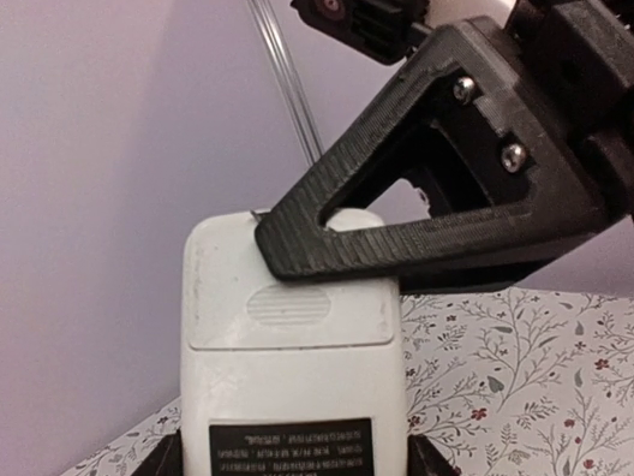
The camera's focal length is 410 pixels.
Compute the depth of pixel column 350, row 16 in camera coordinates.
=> 14.3cm from the camera.
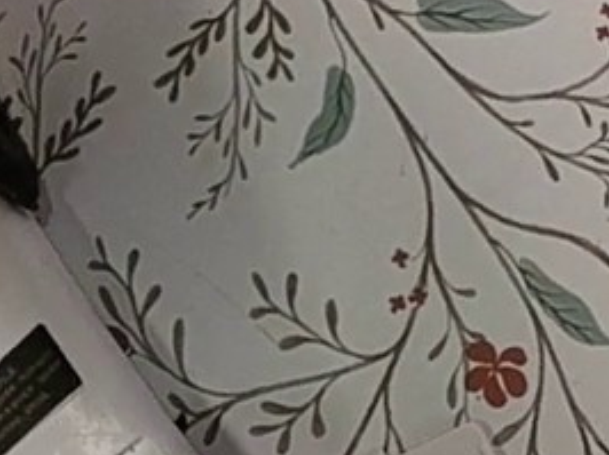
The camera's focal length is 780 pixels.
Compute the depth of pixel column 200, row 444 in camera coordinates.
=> 17.7cm from the camera.
